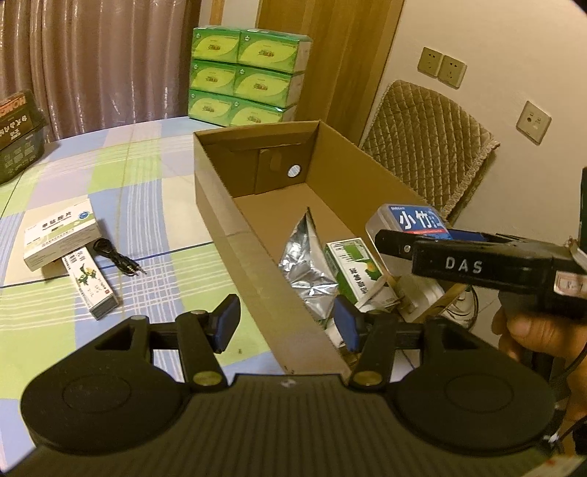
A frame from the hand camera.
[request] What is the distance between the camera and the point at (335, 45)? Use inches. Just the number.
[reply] 27.1
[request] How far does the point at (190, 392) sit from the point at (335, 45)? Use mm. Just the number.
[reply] 899
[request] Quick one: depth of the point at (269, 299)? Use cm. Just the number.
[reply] 22.8
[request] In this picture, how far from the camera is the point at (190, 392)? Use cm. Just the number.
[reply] 5.6
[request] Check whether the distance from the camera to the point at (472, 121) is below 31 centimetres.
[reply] No.
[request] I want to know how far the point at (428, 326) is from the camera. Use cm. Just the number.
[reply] 8.4
